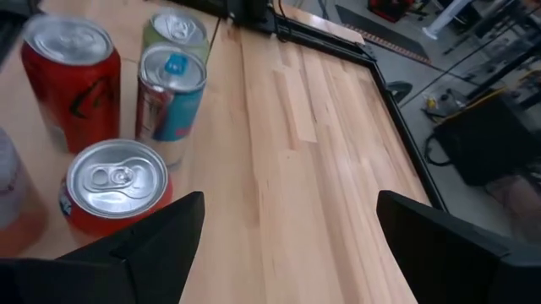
Looking down the gripper's axis, the fingertips are behind the red can near (x=70, y=57) by 0.12 m.
To line the gripper up with the yellow-green can near (x=173, y=26), it should move 0.10 m to the left and 0.08 m up.
The distance from the fingertips to the blue-topped can near (x=172, y=67) is 0.16 m.
The gripper's vertical error to the red can near (x=70, y=57), expressed in its own frame, is 0.05 m up.
Ignoring sideways offset, the silver-topped can near (x=115, y=189) is ahead of the fingertips along the gripper's pointing direction by 0.05 m.
The lateral shift required before the jaws line up with the silver-topped can near (x=115, y=189) is 0.10 m to the left.
